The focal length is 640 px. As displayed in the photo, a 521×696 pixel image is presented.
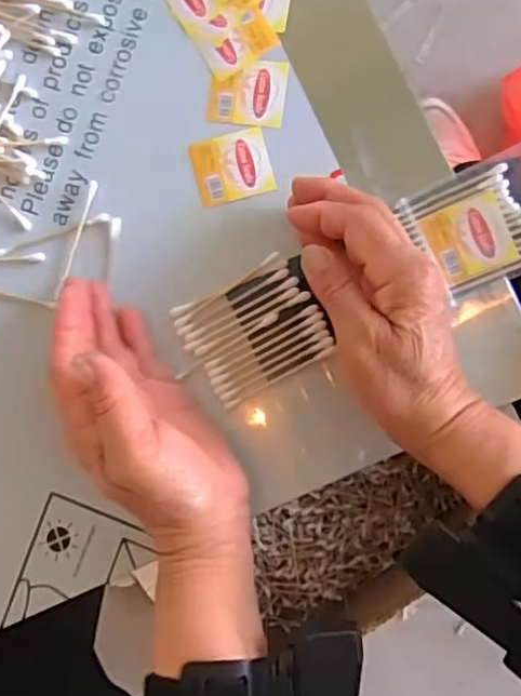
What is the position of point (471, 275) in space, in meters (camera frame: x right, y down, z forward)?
(0.117, -0.041, 0.355)

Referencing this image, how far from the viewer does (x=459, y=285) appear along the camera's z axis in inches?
14.03

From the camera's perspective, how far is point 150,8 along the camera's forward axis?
379 millimetres

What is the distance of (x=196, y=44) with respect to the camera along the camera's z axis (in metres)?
0.38

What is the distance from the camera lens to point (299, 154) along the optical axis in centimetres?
37.2

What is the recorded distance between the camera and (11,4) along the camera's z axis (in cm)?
38.0

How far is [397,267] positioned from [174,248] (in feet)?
0.46

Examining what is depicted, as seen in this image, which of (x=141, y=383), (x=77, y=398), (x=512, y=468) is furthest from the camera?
(x=141, y=383)

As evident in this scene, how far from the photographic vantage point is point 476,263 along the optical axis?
353mm

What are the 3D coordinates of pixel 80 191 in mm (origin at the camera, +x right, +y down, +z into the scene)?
(-109, -95, 384)

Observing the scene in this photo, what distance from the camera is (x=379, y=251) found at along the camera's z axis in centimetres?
30.0

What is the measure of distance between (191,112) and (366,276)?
15.8 centimetres

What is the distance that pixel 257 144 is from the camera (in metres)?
0.37

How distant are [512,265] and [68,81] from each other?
11.16 inches

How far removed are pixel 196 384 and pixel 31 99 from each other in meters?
0.20

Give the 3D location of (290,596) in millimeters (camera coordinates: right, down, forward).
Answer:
(35, 295, 780)

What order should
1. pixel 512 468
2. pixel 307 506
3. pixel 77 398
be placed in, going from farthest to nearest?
pixel 307 506 > pixel 77 398 > pixel 512 468

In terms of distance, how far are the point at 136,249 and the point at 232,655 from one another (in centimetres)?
22.0

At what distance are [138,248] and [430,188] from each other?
0.17 meters

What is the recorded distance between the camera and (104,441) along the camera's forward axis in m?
0.30

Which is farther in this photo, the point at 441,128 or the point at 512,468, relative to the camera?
the point at 441,128

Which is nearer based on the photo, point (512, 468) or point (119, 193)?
point (512, 468)

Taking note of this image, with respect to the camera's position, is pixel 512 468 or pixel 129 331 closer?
pixel 512 468
